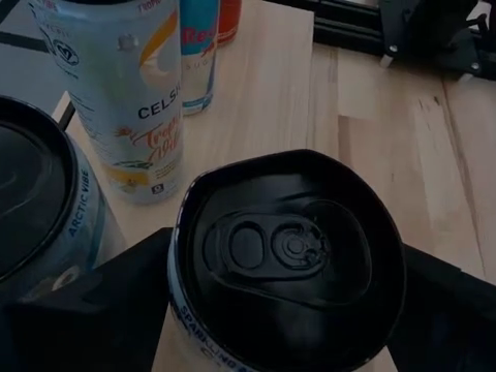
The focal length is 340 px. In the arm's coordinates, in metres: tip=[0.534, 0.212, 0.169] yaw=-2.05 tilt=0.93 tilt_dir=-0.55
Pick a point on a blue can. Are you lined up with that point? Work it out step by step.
Blue can: pixel (199, 68)
Going straight down, the gripper lands at: (276, 247)
Offset right in the picture ≈ -0.040 m
Offset up in the picture ≈ 0.165 m
Picture right, in the arm's axes = (cos(yaw), sin(yaw)) = (cos(-2.05), sin(-2.05)) = (-0.461, -0.887)
Picture up, in the arm's axes = (-sin(yaw), cos(yaw)) = (0.887, -0.461)
Move = offset right × picture right + offset up × picture up = -0.040 × (-0.461, -0.887) + 0.165 × (0.887, -0.461) = (0.165, -0.041) m
Target = tip + move = (0.534, 0.212) + (0.165, -0.041) = (0.699, 0.171) m
Length of the move = √(0.165² + (-0.041)²) = 0.170 m
Lined up (within 0.02 m)? 0.170 ≥ 0.02, so no
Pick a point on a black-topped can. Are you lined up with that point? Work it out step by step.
Black-topped can: pixel (287, 270)
Going straight down, the gripper lands at: (276, 247)
Offset right in the picture ≈ -0.002 m
Offset up in the picture ≈ -0.016 m
Picture right, in the arm's axes = (cos(yaw), sin(yaw)) = (cos(-2.05), sin(-2.05)) = (-0.461, -0.887)
Picture up, in the arm's axes = (-sin(yaw), cos(yaw)) = (0.887, -0.461)
Move = offset right × picture right + offset up × picture up = -0.002 × (-0.461, -0.887) + (-0.016) × (0.887, -0.461) = (-0.013, 0.009) m
Target = tip + move = (0.534, 0.212) + (-0.013, 0.009) = (0.521, 0.221) m
Length of the move = √((-0.013)² + 0.009²) = 0.016 m
Lined up (within 0.02 m)? 0.016 < 0.02, so yes
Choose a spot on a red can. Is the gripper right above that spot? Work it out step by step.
Red can: pixel (227, 30)
Going straight down, the gripper lands at: (276, 247)
Offset right in the picture ≈ -0.021 m
Offset up in the picture ≈ 0.260 m
Picture right, in the arm's axes = (cos(yaw), sin(yaw)) = (cos(-2.05), sin(-2.05)) = (-0.461, -0.887)
Picture up, in the arm's axes = (-sin(yaw), cos(yaw)) = (0.887, -0.461)
Move = offset right × picture right + offset up × picture up = -0.021 × (-0.461, -0.887) + 0.260 × (0.887, -0.461) = (0.240, -0.101) m
Target = tip + move = (0.534, 0.212) + (0.240, -0.101) = (0.774, 0.111) m
Length of the move = √(0.240² + (-0.101)²) = 0.260 m
Lined up (within 0.02 m)? 0.260 ≥ 0.02, so no
